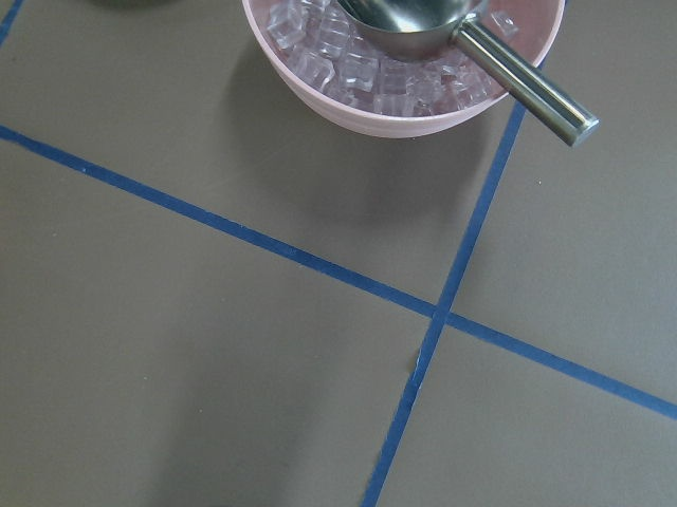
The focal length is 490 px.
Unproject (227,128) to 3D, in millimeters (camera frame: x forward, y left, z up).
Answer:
(377, 86, 95)

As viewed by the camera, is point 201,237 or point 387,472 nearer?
point 387,472

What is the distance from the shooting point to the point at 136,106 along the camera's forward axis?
1.240ft

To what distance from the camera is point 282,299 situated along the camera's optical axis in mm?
358

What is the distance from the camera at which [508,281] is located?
0.364 m

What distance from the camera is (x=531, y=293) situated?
36.4 centimetres

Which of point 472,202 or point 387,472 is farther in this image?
point 472,202

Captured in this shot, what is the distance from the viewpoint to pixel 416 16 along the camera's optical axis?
28.6 centimetres

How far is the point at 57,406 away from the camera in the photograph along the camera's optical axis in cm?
34.0

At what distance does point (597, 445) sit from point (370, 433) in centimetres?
16.2

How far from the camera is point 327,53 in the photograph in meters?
0.334

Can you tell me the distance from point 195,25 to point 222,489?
1.150ft

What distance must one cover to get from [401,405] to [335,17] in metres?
0.276

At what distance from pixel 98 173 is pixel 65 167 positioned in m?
0.026

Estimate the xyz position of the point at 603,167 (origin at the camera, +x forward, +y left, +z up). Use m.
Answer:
(0.380, -0.205, 0.066)

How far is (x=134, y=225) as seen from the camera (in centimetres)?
36.3

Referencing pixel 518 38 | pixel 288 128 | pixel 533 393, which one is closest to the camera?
pixel 518 38

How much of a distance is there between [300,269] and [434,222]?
0.350 ft

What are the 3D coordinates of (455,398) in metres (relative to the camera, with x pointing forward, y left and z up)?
(0.350, -0.083, -0.105)

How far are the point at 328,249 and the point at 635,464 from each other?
0.267m

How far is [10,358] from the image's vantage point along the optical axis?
1.130 feet

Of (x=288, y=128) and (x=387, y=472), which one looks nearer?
(x=387, y=472)

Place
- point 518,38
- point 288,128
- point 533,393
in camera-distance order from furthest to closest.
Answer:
point 288,128 → point 533,393 → point 518,38
